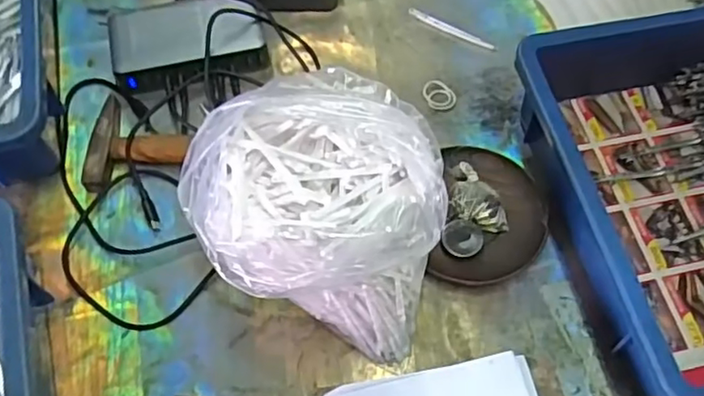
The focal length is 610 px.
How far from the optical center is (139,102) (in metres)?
0.532

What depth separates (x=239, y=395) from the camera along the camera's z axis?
421mm

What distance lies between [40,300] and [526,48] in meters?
0.391

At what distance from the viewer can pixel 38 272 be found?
1.512 feet

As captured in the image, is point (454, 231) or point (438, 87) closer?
point (454, 231)

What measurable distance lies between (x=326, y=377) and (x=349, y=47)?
0.971 feet

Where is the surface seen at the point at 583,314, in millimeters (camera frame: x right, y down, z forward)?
(168, 85, 435)

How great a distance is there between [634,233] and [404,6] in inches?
11.70

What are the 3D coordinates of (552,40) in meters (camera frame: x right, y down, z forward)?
(0.152, -0.119, 0.459)

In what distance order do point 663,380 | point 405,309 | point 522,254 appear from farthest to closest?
1. point 522,254
2. point 405,309
3. point 663,380

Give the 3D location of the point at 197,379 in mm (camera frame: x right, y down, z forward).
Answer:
(-107, 126, 429)

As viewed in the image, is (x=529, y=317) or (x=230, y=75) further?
(x=230, y=75)

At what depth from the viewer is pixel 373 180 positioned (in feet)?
1.195

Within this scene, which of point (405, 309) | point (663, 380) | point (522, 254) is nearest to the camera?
point (663, 380)

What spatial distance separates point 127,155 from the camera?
49.6cm

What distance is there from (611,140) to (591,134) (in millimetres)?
17

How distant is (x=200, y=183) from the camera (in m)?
0.370

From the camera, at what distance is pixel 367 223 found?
354mm

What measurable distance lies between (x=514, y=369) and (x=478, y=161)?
175 mm

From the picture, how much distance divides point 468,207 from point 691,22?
0.224 meters

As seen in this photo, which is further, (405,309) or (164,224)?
(164,224)

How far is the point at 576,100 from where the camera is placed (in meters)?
0.522

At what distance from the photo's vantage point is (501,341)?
0.430 meters
